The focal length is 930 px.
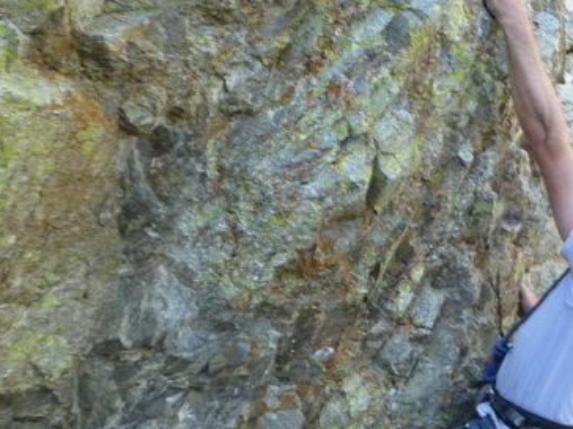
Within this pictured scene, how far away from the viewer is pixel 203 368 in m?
3.65

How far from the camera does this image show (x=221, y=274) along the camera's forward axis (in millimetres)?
3631

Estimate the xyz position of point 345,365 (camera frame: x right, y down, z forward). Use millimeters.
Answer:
(249, 635, 3880)

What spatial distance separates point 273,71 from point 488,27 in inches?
41.0

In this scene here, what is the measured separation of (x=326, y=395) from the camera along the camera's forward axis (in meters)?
3.84

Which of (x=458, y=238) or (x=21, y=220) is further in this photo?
(x=458, y=238)

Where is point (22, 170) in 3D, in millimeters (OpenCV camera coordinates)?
(-886, -147, 3178)

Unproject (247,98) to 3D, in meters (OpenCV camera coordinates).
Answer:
(-0.15, -0.45, 3.62)

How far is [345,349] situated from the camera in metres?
3.88

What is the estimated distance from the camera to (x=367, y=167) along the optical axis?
3731 millimetres

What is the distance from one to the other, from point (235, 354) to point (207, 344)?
0.39 ft

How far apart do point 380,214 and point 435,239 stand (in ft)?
1.17

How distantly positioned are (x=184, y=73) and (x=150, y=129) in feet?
0.81

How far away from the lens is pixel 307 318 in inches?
148

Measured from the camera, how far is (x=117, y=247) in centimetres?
356

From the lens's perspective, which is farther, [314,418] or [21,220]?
[314,418]

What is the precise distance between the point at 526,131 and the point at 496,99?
54 cm

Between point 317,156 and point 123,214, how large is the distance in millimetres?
782

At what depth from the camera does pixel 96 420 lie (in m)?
3.60

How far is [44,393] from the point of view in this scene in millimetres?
3449
